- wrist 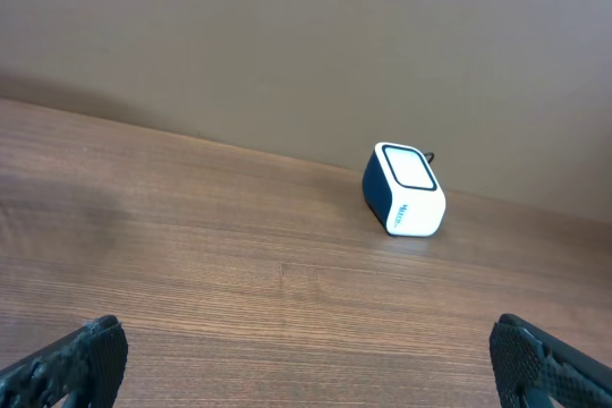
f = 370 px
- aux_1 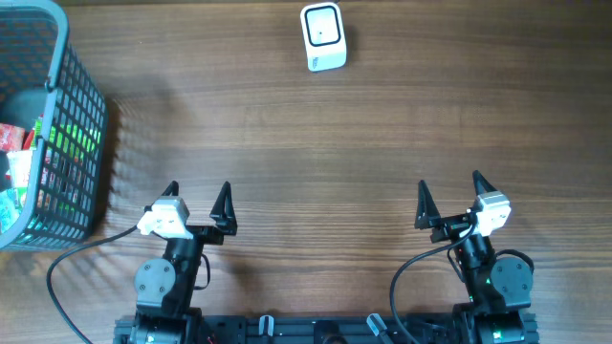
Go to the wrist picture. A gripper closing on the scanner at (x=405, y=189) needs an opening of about 11 centimeters.
